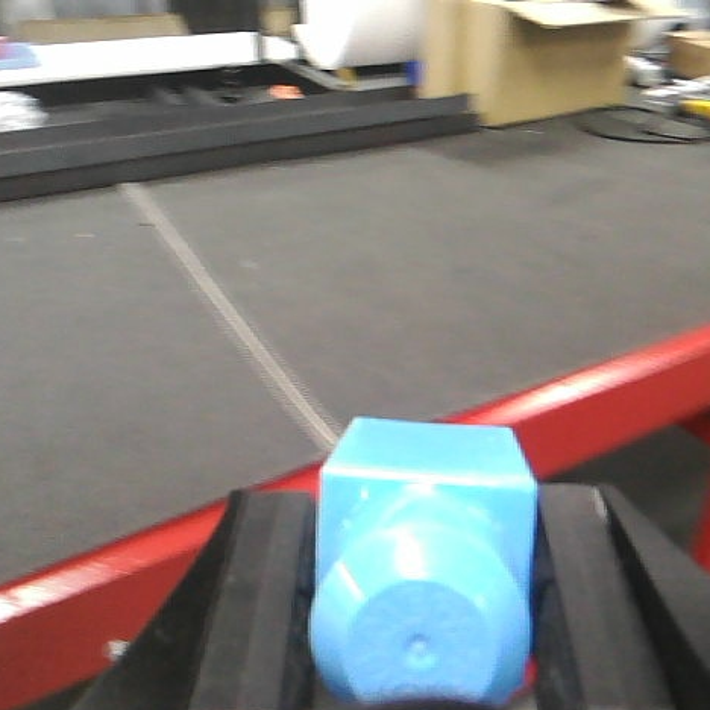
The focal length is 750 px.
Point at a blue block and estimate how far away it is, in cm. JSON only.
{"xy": [422, 486], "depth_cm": 10.5}
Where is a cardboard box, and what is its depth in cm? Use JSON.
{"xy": [540, 55], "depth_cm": 161.7}
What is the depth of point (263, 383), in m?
0.792
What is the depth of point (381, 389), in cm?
78.2
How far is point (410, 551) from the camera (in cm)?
9.4
